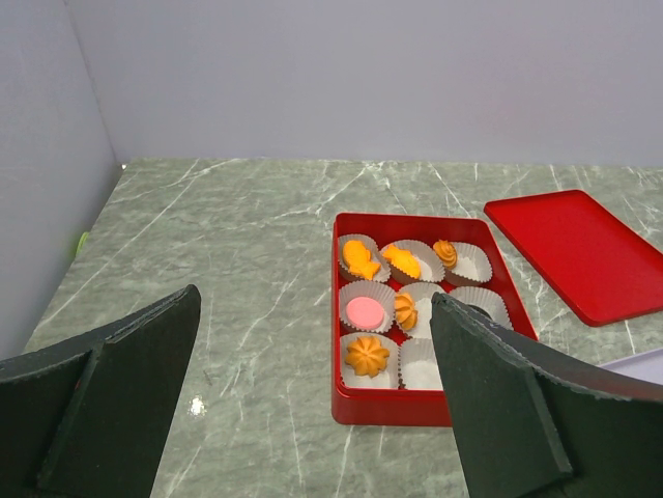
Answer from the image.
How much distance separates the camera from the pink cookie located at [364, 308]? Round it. Depth: 19 inches.
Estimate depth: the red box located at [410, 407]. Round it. Approximately 14 inches.
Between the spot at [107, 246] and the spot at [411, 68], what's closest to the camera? The spot at [107, 246], by the look of it.
